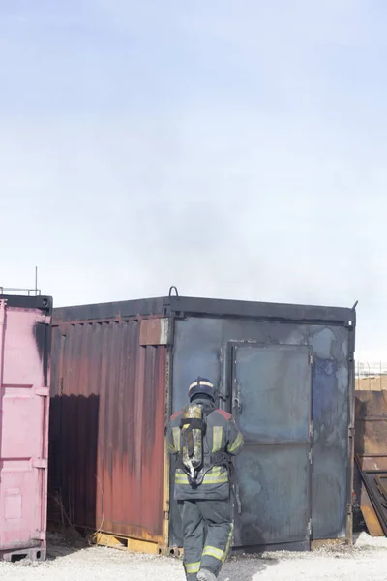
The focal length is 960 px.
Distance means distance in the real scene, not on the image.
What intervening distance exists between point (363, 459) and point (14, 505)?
5.01 m

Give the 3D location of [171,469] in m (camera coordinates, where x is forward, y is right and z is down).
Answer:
(10.43, -0.24, 1.93)

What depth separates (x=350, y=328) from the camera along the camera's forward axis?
1184cm

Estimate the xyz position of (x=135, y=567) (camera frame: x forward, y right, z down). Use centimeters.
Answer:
(991, -59, 285)

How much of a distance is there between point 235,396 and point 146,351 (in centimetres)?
114

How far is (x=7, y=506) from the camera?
962cm

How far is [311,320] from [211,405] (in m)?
3.11

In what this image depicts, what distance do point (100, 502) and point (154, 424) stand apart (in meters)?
1.49

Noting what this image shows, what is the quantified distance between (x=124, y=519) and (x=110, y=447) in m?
0.87

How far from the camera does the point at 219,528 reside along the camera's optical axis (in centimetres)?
852

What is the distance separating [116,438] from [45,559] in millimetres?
1970

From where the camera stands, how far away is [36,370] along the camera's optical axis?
32.4 ft

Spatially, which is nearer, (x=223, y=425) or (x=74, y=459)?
(x=223, y=425)

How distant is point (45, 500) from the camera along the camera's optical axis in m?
9.84

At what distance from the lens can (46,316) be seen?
9.98 m

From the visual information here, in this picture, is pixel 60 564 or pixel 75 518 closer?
pixel 60 564

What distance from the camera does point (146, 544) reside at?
10805 mm

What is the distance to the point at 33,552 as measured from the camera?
9.73 metres

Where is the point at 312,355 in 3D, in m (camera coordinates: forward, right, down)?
(11.41, 1.40, 0.77)

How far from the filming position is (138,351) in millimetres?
11148

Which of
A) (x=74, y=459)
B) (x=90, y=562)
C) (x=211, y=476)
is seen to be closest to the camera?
(x=211, y=476)

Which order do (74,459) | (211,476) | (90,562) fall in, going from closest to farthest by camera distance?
1. (211,476)
2. (90,562)
3. (74,459)

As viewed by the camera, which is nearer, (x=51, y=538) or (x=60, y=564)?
(x=60, y=564)
